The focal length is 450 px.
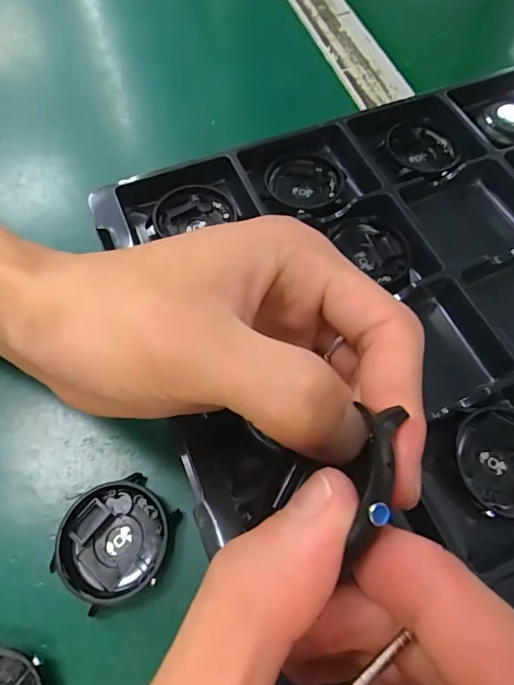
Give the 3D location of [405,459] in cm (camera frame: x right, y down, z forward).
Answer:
(3.4, 2.7, 10.3)

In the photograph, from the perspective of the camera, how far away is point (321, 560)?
8.5cm

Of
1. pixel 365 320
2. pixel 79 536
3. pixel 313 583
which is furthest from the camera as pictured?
pixel 79 536

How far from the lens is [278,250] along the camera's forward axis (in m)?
0.131

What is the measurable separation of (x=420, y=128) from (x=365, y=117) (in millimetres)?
39

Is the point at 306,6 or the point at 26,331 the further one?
the point at 306,6

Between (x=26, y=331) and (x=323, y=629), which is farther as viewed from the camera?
(x=26, y=331)

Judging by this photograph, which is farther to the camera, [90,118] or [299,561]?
[90,118]

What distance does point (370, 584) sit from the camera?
9.3cm

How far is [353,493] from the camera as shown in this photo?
3.63 inches

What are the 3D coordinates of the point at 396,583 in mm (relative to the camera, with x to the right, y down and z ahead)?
(27, 46, 87)

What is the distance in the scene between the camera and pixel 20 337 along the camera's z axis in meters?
0.136

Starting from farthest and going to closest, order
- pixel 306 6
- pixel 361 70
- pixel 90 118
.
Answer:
pixel 90 118
pixel 306 6
pixel 361 70

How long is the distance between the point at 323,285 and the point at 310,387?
46mm

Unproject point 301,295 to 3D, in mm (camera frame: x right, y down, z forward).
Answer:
(13, -14, 133)

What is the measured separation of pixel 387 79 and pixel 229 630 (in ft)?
1.172

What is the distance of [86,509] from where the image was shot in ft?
0.635

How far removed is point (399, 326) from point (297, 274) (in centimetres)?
3.2

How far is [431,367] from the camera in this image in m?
0.252

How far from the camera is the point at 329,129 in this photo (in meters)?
0.272

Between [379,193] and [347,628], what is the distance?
213 millimetres

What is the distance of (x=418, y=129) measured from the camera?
287 mm

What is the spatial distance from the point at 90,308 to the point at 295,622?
0.087 m
